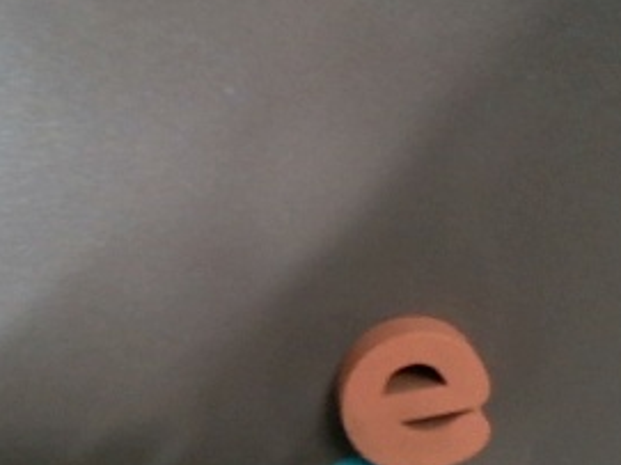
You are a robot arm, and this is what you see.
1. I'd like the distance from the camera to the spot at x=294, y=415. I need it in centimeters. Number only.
15.5
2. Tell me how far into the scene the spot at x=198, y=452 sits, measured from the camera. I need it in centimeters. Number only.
15.6
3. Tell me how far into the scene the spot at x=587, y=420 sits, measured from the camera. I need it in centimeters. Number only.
16.0
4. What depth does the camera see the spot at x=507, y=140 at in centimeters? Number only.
14.7
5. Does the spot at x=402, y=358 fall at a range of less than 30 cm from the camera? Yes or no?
yes
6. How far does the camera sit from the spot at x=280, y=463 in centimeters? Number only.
15.7
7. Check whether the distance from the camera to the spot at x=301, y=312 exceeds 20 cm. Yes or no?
no
